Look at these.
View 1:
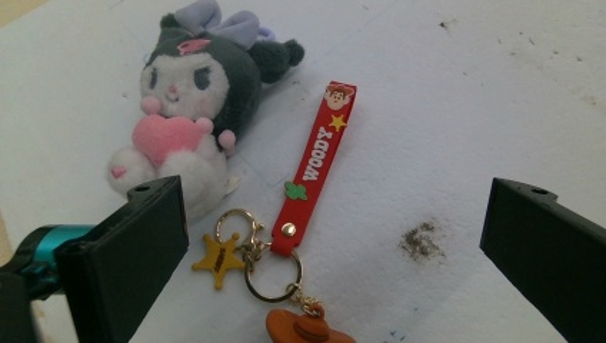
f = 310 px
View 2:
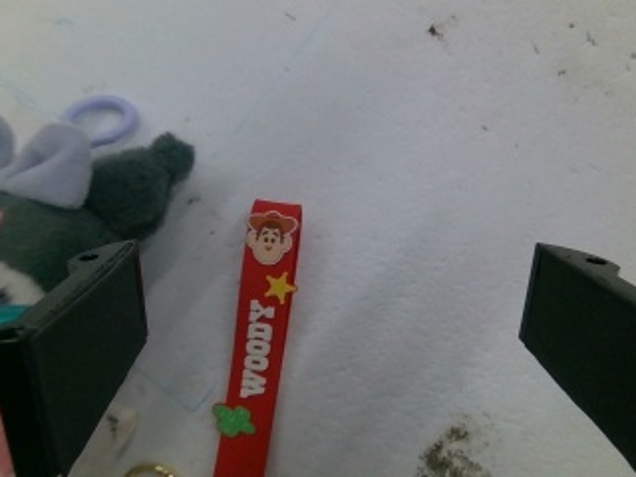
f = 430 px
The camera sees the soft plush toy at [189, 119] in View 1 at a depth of 0.155 m.
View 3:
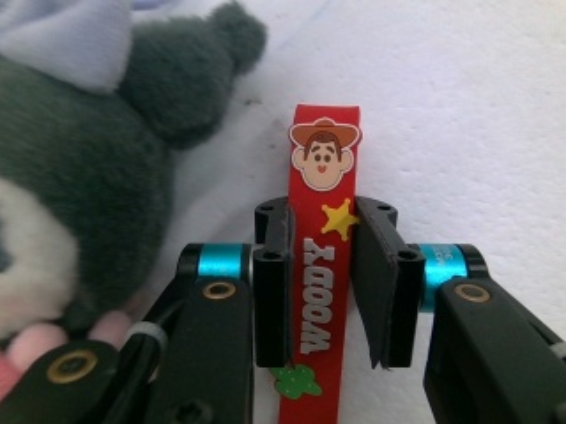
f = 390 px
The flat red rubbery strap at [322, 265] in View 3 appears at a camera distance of 0.088 m.
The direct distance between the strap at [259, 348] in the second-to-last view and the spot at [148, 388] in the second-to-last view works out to 0.044 m.
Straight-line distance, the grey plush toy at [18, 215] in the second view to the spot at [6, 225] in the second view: 0.004 m.
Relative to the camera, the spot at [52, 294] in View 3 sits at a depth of 0.070 m.
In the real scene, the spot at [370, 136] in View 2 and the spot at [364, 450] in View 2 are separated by 0.112 m, point to point.
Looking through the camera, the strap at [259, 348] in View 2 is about 0.143 m away.
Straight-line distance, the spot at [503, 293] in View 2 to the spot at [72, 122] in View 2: 0.175 m.
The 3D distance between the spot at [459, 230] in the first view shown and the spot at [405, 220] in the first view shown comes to 0.029 m.
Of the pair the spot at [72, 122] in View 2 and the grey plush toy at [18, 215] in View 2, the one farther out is the spot at [72, 122] in View 2.
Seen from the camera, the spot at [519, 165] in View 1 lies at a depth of 0.179 m.
